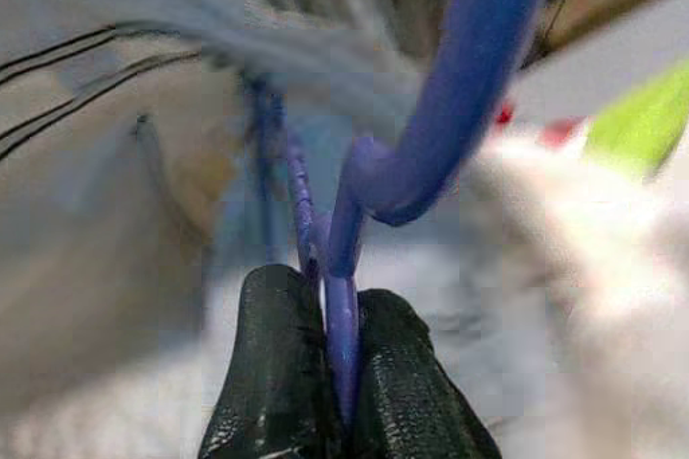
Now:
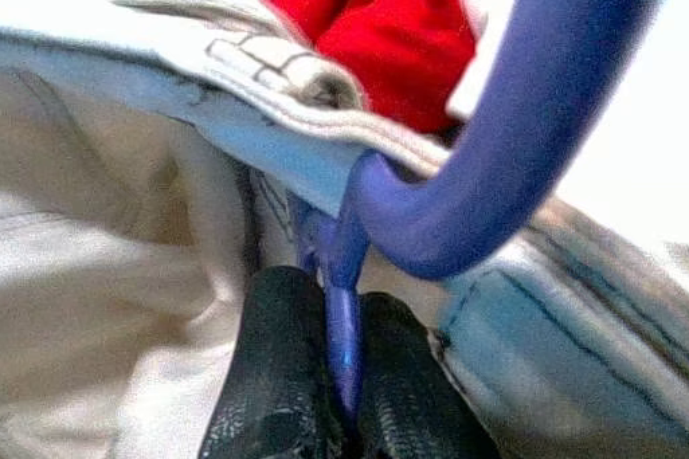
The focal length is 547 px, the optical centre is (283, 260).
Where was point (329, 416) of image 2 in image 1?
on the gripper
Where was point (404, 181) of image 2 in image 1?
moved
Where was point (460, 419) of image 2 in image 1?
on the gripper
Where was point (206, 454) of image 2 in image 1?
on the gripper
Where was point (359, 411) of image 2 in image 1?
on the gripper
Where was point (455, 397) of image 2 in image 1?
on the gripper
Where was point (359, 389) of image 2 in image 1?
on the gripper
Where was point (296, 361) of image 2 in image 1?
on the gripper
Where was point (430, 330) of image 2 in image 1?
on the gripper
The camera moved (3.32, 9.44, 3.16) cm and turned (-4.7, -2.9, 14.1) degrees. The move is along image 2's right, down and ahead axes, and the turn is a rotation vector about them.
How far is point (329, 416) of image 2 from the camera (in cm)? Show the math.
In image 1: it moves with the camera, so can't triangulate
Estimated depth ≈ 6.4 cm
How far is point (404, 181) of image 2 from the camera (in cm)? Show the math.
In image 1: it moved, so can't triangulate
Estimated depth ≈ 5.9 cm
